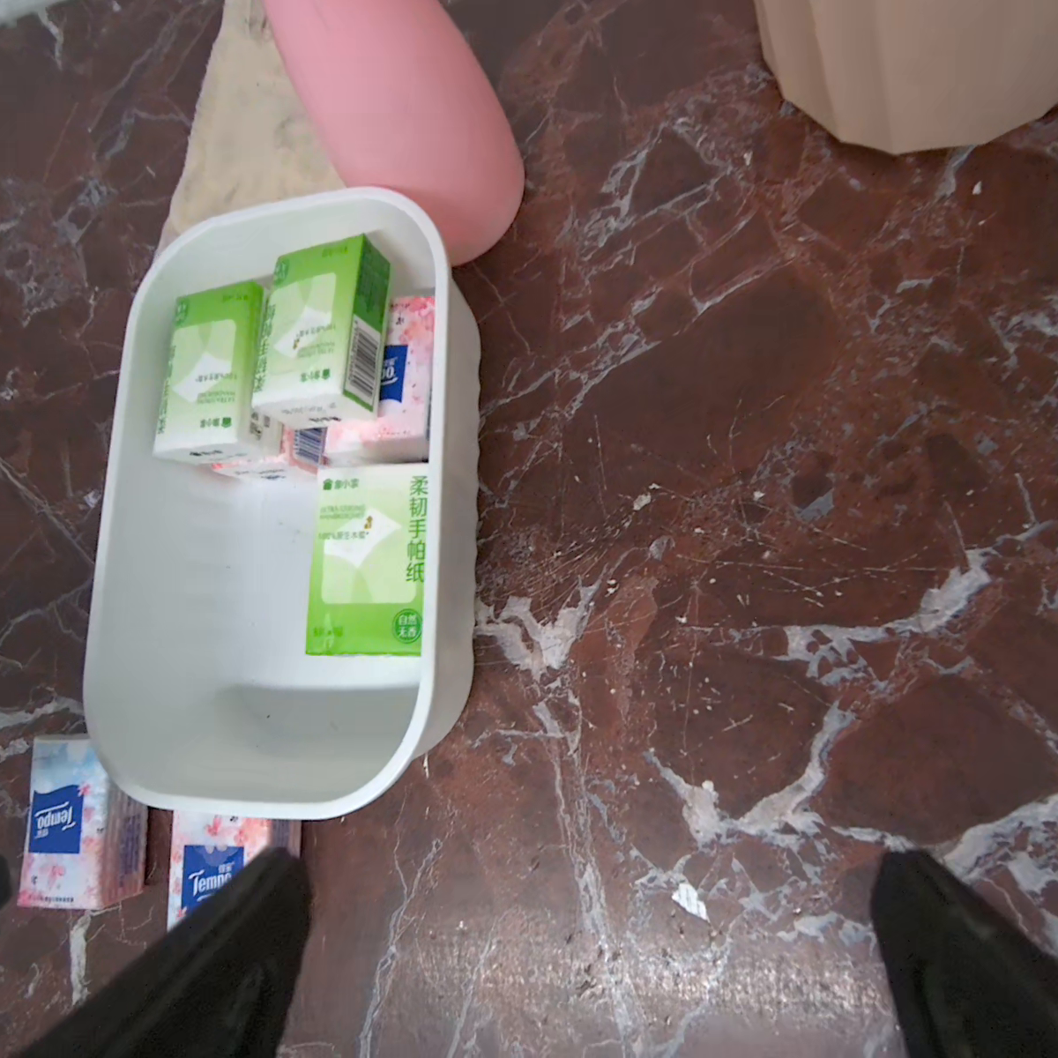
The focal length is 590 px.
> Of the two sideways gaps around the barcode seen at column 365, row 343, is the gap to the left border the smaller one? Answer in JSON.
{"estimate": "yes"}
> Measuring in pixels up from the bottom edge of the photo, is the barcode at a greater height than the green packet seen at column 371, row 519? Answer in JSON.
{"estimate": "yes"}
